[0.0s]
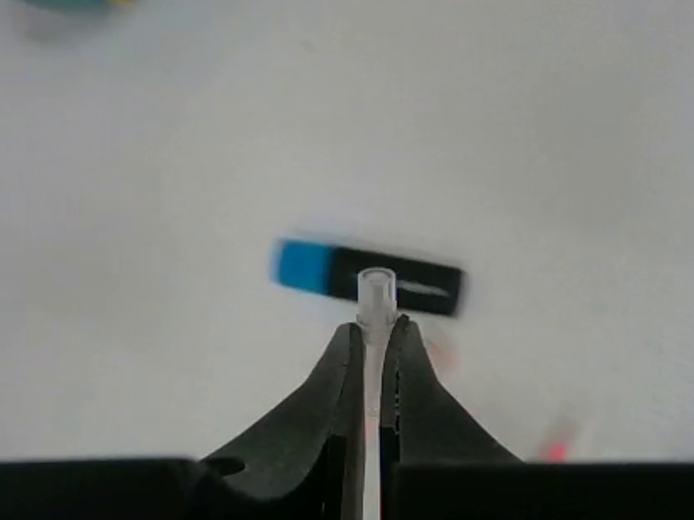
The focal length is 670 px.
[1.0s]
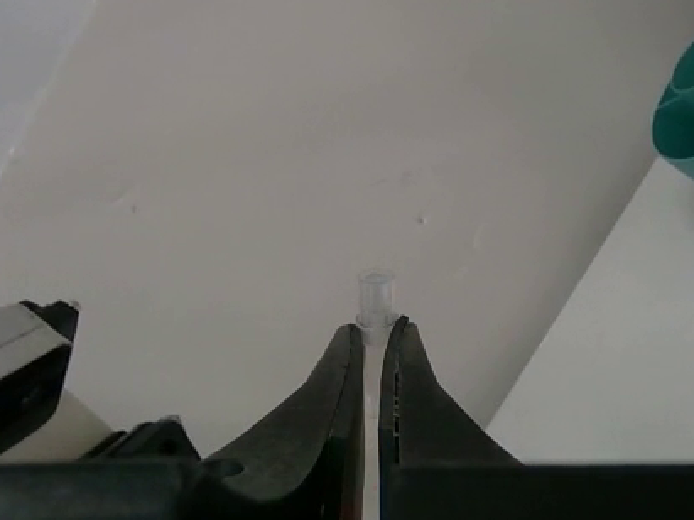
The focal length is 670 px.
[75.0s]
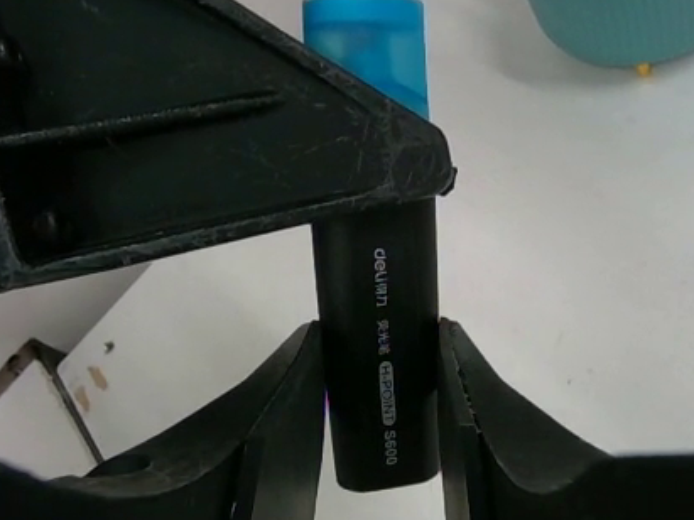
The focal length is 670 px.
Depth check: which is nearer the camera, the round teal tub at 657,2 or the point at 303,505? The point at 303,505, by the look of it.
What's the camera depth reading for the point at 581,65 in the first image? Roughly 296 millimetres.
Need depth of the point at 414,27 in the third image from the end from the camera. Roughly 343 millimetres from the viewpoint.
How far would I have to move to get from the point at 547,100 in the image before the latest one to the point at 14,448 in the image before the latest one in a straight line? That's roughly 601 millimetres.
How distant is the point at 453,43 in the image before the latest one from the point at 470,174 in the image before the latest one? Straight line: 134 millimetres.
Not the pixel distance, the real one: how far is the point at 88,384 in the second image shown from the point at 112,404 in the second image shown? Best guess: 31 millimetres.
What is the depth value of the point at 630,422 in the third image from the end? Around 276 millimetres.
